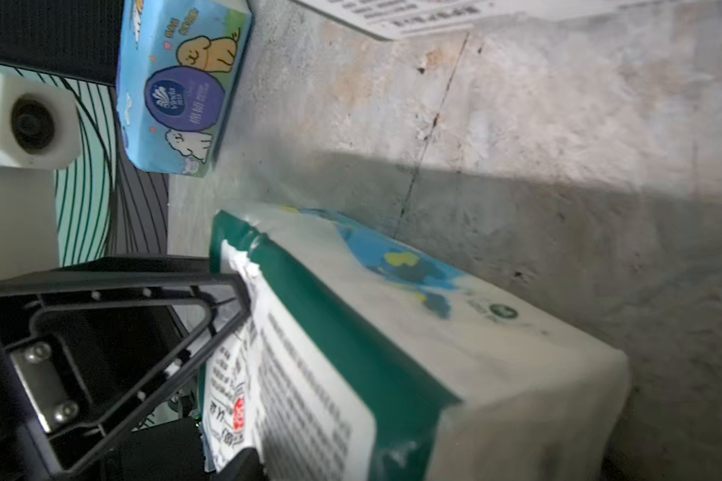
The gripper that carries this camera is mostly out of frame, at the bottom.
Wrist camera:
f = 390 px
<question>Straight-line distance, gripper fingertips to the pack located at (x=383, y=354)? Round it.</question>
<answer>4cm</answer>
